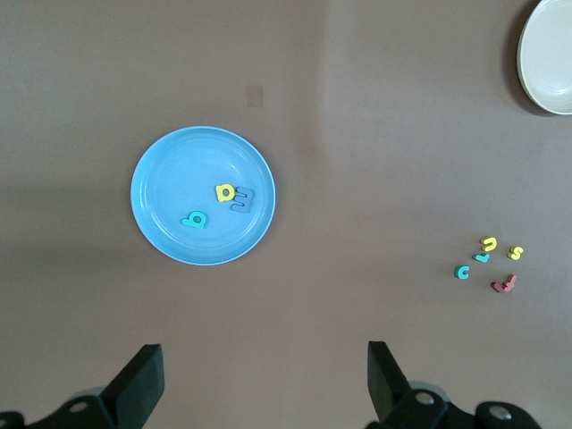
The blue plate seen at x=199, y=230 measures 19.8 cm across.
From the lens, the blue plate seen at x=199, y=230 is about 51.4 cm away.
